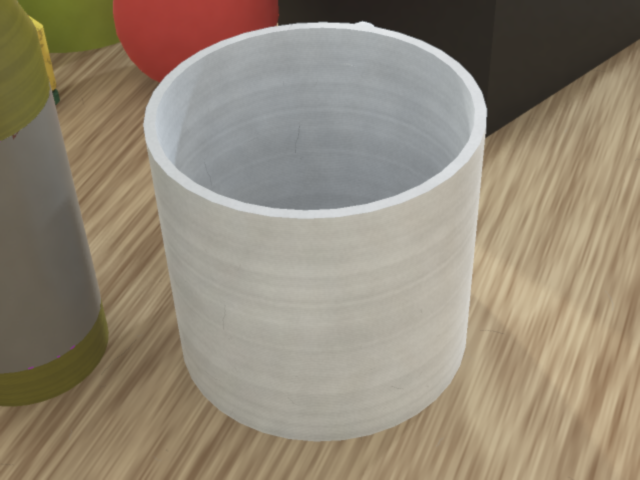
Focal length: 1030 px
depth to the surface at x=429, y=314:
27.5 cm
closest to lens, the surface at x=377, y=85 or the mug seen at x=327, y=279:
the mug seen at x=327, y=279
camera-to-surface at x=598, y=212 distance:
36.5 cm
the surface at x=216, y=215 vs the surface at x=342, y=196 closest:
the surface at x=216, y=215
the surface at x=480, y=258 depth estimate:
34.9 cm
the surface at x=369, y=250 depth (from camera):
24.8 cm
